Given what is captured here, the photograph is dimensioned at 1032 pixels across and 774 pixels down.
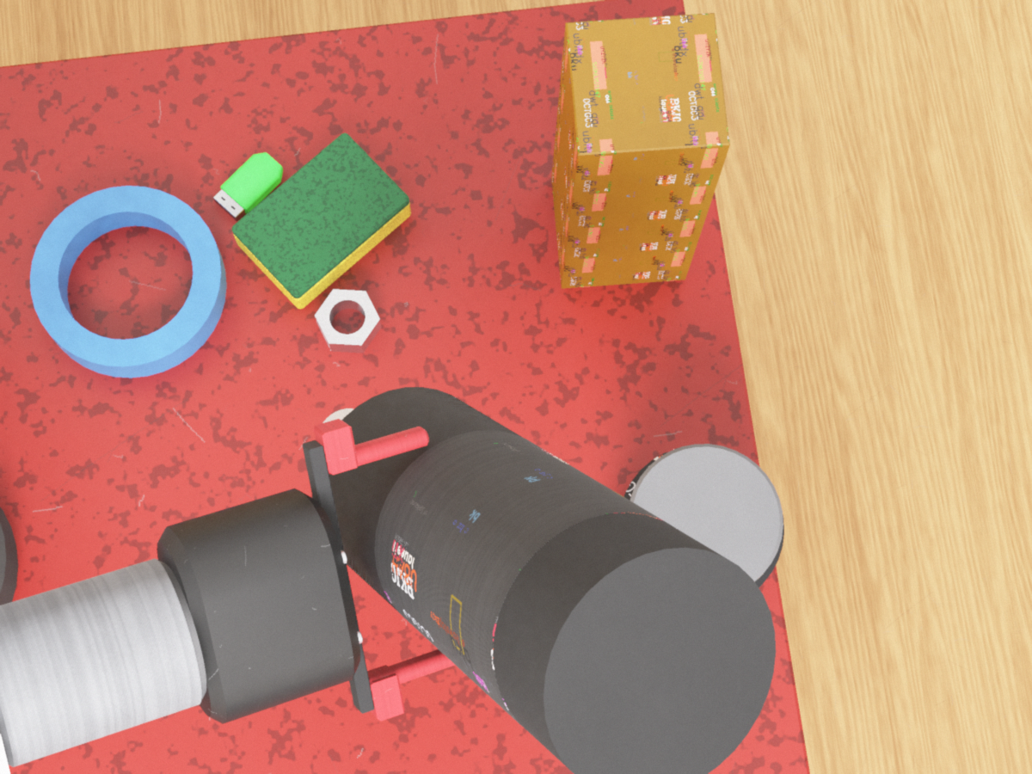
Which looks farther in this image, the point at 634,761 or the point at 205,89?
the point at 205,89

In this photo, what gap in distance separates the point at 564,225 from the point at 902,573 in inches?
41.73

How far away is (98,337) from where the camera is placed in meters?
1.040

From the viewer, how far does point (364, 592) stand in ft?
3.379

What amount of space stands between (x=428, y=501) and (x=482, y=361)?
0.366 meters

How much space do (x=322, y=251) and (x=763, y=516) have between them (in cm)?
30.0

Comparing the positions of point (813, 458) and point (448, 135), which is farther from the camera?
point (813, 458)

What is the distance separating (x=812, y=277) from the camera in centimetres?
203.7

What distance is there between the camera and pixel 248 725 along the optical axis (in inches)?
39.78

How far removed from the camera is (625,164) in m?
0.893

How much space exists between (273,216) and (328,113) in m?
0.083

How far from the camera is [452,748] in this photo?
1009 mm

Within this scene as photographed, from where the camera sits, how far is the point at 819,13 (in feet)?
6.949

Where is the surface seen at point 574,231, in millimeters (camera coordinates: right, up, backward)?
(31, 82, -981)

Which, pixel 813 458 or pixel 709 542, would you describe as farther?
pixel 813 458

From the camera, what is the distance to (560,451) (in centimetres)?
105.2

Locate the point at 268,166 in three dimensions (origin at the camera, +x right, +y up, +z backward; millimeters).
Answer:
(-144, 128, -1082)
